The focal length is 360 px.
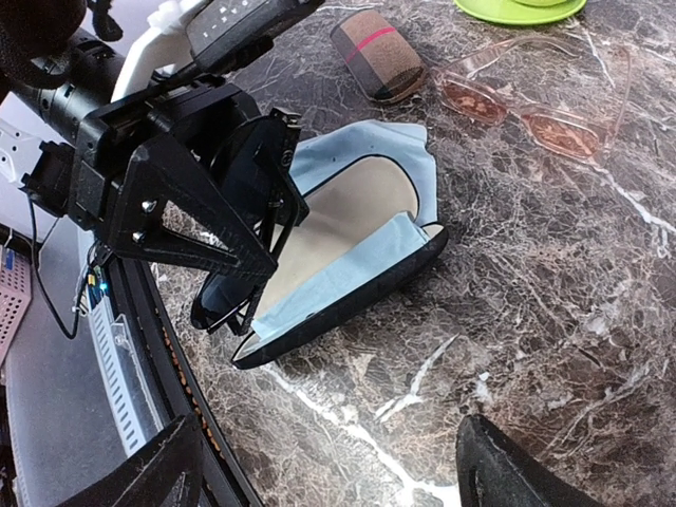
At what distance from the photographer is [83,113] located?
0.454 feet

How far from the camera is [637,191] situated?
181 mm

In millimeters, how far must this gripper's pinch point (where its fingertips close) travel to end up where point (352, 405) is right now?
136

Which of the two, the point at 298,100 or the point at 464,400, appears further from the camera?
the point at 298,100

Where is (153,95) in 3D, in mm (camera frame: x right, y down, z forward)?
(-78, -71, 138)

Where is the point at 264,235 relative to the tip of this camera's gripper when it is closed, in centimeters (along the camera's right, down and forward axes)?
(-3.2, -6.2, 8.6)

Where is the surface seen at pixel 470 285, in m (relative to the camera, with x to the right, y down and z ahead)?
(0.090, 0.020, 0.217)

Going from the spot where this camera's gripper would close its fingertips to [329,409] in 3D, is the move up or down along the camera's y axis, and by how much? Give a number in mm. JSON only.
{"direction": "down", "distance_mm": 51}

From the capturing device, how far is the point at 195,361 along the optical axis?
292mm

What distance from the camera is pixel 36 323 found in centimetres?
49.1

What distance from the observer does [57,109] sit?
0.453 feet

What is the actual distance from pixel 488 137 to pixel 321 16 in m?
0.329

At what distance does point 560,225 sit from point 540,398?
109 mm

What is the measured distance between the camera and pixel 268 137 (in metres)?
0.156

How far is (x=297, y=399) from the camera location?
0.239 m

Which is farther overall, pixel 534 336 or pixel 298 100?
pixel 298 100

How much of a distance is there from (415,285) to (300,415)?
119 mm

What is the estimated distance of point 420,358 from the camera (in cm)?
21.3

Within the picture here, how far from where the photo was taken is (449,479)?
176mm

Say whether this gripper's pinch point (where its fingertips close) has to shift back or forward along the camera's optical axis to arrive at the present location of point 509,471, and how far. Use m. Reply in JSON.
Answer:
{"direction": "back", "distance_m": 0.031}

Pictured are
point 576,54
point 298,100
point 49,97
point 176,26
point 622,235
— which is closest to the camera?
point 176,26

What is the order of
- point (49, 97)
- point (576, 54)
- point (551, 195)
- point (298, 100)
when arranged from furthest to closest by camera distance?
point (298, 100)
point (576, 54)
point (551, 195)
point (49, 97)

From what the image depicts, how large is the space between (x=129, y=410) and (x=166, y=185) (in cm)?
29.0

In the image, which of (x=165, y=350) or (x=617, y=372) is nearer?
(x=617, y=372)

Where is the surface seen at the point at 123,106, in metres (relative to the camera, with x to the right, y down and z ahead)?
(-0.084, -0.061, 0.124)

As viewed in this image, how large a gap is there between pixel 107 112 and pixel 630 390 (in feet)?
0.962

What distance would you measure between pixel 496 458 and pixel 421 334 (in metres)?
0.151
